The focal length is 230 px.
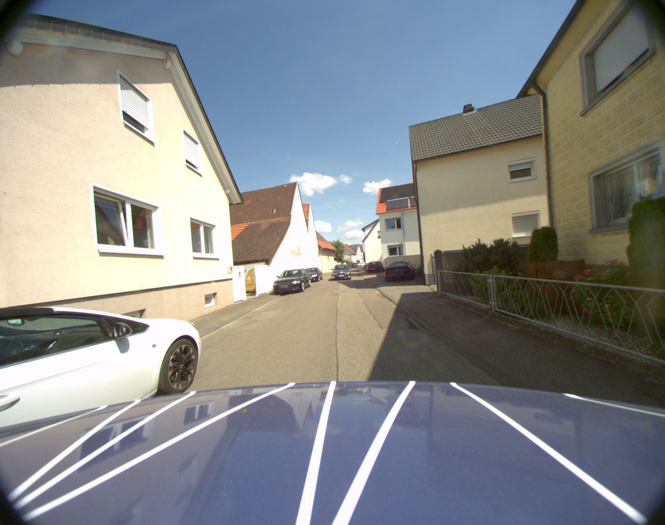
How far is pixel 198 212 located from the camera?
852cm

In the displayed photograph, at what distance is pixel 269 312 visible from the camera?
29.6 ft

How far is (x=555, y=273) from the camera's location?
5064mm

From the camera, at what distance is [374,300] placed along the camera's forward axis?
10.3 meters

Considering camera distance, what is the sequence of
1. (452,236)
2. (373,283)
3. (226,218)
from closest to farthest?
(226,218) → (452,236) → (373,283)

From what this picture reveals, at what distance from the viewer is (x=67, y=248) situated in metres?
4.30

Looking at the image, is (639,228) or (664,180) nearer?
(639,228)

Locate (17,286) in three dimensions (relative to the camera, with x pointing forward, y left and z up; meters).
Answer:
(3.59, 4.86, -0.33)

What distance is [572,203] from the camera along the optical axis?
618cm

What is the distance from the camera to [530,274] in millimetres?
5523

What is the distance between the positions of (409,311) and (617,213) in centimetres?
531

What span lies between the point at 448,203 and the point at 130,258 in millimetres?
12662

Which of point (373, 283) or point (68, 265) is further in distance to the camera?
point (373, 283)

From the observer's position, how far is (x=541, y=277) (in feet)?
17.2

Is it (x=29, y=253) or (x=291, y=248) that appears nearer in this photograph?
(x=29, y=253)

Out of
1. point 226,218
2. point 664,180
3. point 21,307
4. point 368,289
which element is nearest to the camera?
point 21,307

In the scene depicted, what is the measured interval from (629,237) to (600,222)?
8.64 ft

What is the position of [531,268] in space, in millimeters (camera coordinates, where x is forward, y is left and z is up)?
(6309, -5340, -82)

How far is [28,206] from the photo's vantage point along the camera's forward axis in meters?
3.78

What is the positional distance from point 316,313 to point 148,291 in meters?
4.71

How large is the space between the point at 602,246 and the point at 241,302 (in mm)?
12867

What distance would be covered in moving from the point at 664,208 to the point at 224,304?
1231 centimetres

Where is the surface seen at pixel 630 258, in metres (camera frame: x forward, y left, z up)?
(3.55, -4.51, 0.10)
